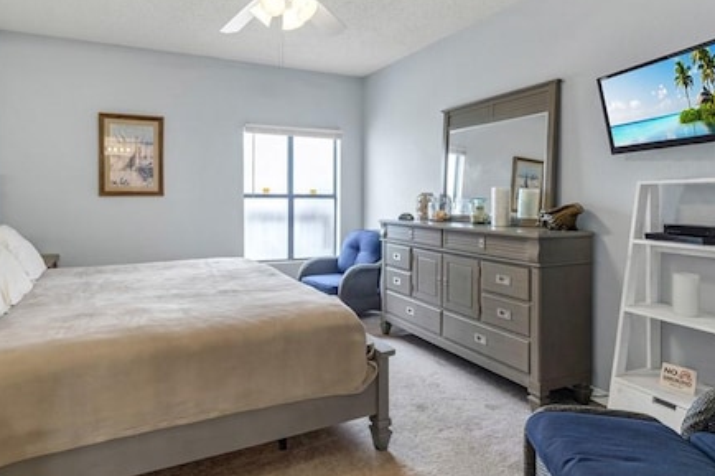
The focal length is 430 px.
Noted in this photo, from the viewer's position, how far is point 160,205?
424 cm

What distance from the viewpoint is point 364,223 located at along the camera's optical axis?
5.45m

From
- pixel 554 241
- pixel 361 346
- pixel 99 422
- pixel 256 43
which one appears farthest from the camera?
pixel 256 43

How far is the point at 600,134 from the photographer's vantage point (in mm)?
2880

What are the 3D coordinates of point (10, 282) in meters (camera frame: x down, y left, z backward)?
(0.23, 1.78, -2.05)

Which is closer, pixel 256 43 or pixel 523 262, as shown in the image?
pixel 523 262

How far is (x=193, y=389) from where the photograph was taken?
1785 millimetres

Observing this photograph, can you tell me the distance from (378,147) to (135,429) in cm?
405

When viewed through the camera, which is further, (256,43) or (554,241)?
(256,43)

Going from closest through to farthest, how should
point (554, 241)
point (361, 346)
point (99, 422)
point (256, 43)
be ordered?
point (99, 422) → point (361, 346) → point (554, 241) → point (256, 43)

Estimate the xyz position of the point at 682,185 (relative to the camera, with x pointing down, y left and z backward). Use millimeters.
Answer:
(-303, -1735, -2513)

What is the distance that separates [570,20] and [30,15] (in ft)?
13.6

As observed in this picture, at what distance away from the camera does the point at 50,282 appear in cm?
263

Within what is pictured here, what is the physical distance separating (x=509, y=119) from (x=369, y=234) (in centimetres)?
187

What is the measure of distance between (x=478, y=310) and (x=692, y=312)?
1133 mm

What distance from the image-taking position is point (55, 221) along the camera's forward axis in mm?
3777

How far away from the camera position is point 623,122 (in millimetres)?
2622

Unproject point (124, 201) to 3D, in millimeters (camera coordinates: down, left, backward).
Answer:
(-367, 2358, -4060)

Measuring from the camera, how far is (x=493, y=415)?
277cm

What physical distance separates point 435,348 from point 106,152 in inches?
141

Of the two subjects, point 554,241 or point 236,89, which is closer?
point 554,241

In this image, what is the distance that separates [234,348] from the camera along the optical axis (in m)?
1.87

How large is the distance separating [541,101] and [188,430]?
9.98 ft
